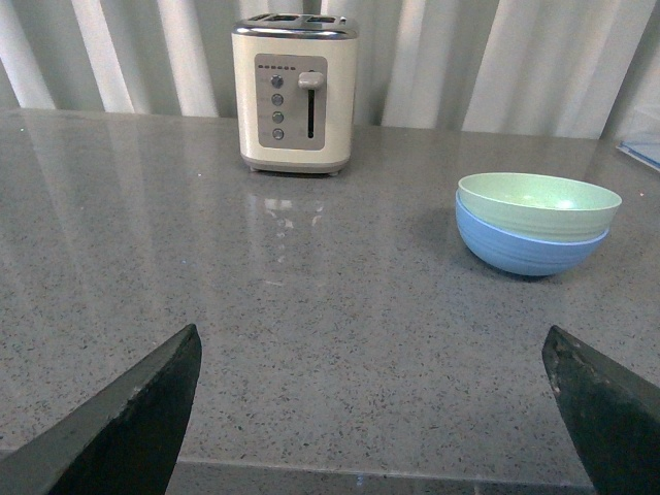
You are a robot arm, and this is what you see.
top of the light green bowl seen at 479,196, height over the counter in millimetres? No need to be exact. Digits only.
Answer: 84
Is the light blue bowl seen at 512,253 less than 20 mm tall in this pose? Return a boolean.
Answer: false
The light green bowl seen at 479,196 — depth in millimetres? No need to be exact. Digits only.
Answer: 348
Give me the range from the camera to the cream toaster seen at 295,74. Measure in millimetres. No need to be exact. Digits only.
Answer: 475
